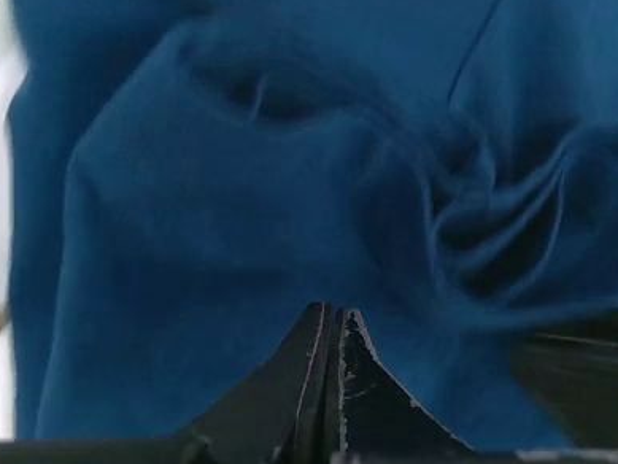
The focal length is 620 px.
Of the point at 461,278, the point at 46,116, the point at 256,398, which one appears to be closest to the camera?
the point at 256,398

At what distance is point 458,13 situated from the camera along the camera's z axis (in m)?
0.17

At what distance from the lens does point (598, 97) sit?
19.2cm

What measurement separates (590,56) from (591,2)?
0.66 inches

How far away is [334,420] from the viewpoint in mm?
82

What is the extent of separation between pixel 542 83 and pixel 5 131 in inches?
5.87

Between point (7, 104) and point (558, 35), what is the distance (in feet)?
0.51

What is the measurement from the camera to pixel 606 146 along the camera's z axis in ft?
0.57

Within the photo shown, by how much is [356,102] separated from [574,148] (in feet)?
0.22

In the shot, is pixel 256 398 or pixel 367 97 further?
pixel 367 97

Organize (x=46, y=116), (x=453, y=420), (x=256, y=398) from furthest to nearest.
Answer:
1. (x=453, y=420)
2. (x=46, y=116)
3. (x=256, y=398)

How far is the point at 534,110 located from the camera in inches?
7.29

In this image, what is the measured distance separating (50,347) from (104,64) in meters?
0.07

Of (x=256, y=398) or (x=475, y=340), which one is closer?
(x=256, y=398)

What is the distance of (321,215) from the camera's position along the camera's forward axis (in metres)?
0.17

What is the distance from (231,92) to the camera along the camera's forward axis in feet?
0.50

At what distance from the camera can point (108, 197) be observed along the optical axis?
15.3 cm

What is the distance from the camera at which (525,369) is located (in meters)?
0.16

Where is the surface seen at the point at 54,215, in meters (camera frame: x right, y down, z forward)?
(-0.062, -0.004, 0.157)

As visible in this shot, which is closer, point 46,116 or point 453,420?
point 46,116

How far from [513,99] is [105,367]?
0.457ft

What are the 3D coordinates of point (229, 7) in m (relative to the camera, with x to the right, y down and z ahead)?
(-0.019, -0.055, 0.153)

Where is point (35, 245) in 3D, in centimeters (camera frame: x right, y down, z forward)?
(-6.7, 0.3, 15.9)
